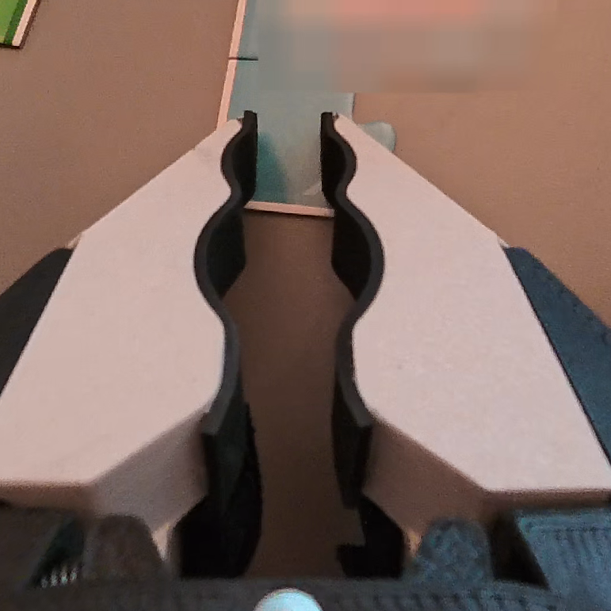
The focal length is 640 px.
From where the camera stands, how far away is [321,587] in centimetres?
5.7

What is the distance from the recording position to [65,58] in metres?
0.160

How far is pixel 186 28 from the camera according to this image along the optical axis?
0.515ft

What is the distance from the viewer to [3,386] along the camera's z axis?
0.248ft

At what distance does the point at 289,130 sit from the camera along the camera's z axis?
15.1 cm

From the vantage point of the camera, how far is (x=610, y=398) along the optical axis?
0.076 metres

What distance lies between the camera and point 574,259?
142mm
